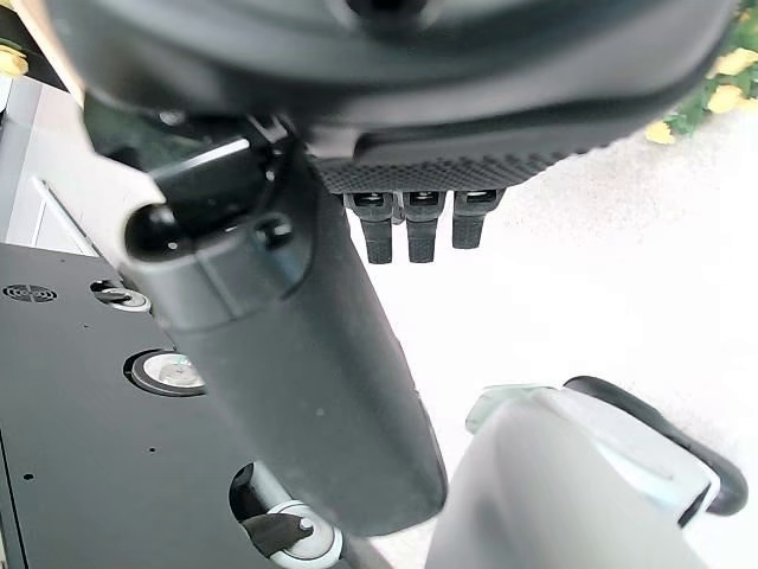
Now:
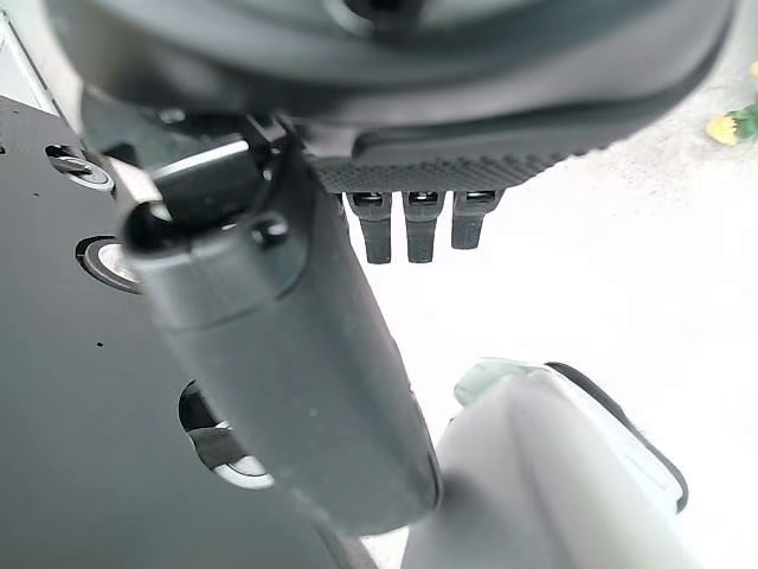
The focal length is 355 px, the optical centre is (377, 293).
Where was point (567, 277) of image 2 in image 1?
[559, 295]
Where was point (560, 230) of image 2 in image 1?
[540, 255]
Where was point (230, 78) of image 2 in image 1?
on the gripper
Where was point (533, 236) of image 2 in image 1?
[518, 266]
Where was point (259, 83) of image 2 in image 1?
on the gripper
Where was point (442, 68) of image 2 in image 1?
on the gripper
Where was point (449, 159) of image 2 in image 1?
on the gripper
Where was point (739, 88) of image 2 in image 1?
hidden
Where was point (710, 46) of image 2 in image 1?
on the gripper
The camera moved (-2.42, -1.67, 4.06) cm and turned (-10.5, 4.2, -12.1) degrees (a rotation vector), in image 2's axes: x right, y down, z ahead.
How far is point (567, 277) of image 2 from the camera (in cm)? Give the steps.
Match in image 1: (559, 295)
Lens distortion: small
Corrected for the turn = (559, 295) rotated by (10.5, -4.2, 12.1) degrees = (531, 266)
Shift in x = 531 − 567 = -36 px
Pixels from centre = 531 − 377 = 154 px
Depth = (focal length × move right − pixels from centre × move ahead) / shift = (355 × (-2.42) − 154 × 4.06) / (-36) = (-859.1 − 625.24) / (-36) = -1484.34 / (-36) = 41.2 cm
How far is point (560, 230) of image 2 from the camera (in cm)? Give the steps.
Match in image 1: (540, 255)
Lens distortion: small
Corrected for the turn = (540, 255) rotated by (10.5, -4.2, 12.1) degrees = (525, 223)
Shift in x = 525 − 560 = -35 px
Pixels from centre = 525 − 377 = 148 px
Depth = (focal length × move right − pixels from centre × move ahead) / shift = (355 × (-2.42) − 148 × 4.06) / (-35) = (-859.1 − 600.88) / (-35) = -1459.98 / (-35) = 41.7 cm
